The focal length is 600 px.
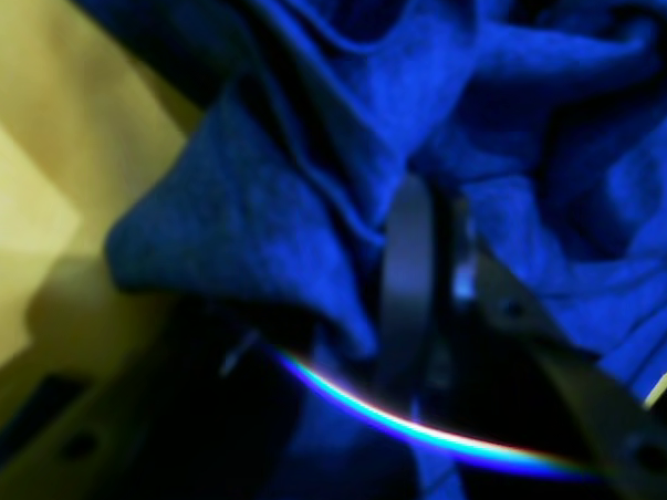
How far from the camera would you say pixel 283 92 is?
0.306ft

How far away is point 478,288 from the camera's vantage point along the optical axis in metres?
0.090

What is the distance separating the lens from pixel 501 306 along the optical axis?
8.7 cm

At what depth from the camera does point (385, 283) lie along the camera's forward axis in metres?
0.090

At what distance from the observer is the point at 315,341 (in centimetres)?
9.4

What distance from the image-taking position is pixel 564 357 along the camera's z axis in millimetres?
77

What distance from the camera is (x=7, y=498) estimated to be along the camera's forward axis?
0.059m

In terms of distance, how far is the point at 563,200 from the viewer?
0.174 metres

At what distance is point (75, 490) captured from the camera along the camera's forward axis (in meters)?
0.060
